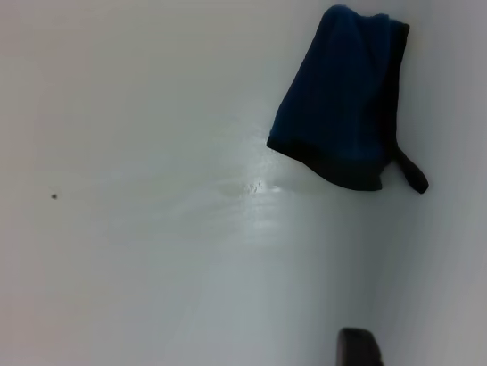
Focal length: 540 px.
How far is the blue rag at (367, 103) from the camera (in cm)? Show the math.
Physical span ≈ 12.9 cm
Opposite edges: (340, 184), (396, 22)
Apparent span = sqrt((396 - 340)^2 + (184 - 22)^2) = 171 px
Depth = focal length * physical span / apparent span = 540 * 12.9 / 171 = 40.7 cm
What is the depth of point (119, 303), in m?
0.463
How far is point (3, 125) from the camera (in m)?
0.442
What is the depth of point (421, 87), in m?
0.425
